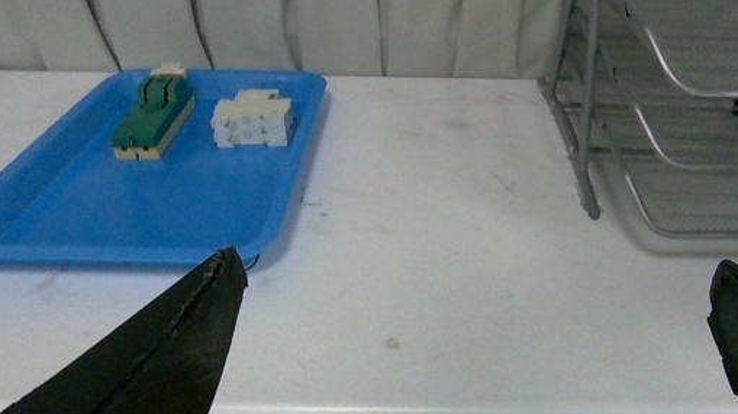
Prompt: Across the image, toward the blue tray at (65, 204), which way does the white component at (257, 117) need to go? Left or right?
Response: Left.

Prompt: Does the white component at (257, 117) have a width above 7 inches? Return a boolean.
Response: False

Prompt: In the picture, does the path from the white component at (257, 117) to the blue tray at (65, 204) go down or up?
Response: Down.

